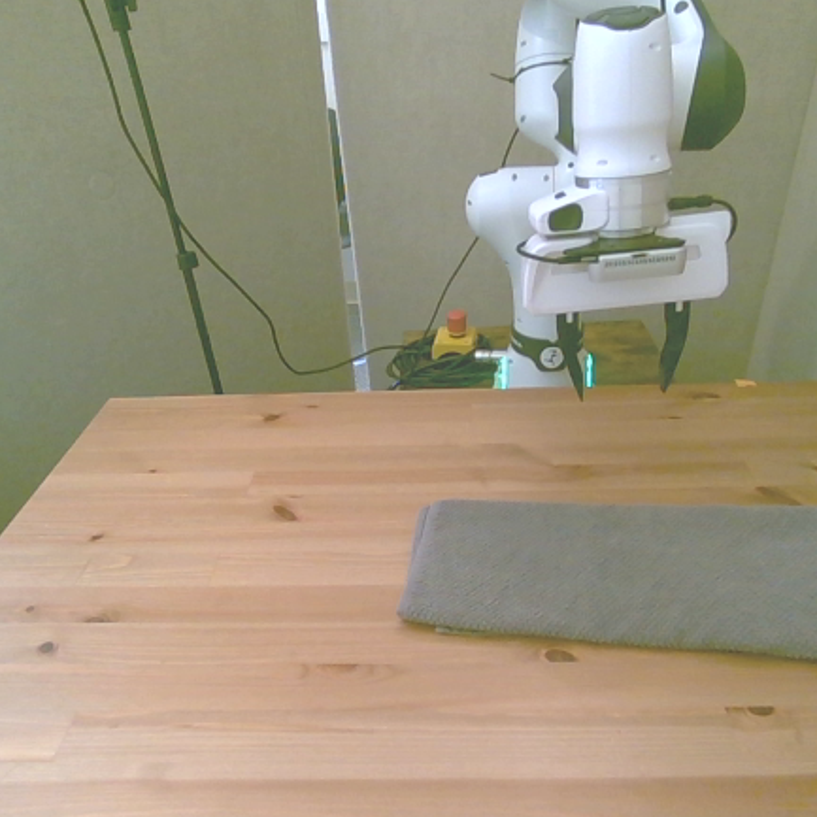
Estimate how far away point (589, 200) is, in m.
0.66
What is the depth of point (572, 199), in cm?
68.3
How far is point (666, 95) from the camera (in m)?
0.62
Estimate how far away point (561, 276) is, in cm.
71.0
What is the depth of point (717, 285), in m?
0.71
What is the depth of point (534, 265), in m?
0.70
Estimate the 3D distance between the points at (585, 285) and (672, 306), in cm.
9.2
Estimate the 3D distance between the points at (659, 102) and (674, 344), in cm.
23.1
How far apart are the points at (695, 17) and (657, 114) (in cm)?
19.2
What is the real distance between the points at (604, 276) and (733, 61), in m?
0.23
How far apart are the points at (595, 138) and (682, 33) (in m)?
0.20
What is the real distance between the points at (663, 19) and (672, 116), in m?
0.07
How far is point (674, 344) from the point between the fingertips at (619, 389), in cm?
7.2
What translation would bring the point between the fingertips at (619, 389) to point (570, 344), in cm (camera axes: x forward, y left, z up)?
-3.5, 5.8, 4.3
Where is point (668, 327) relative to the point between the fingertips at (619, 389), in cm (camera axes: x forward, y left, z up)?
-4.3, -3.8, 5.9
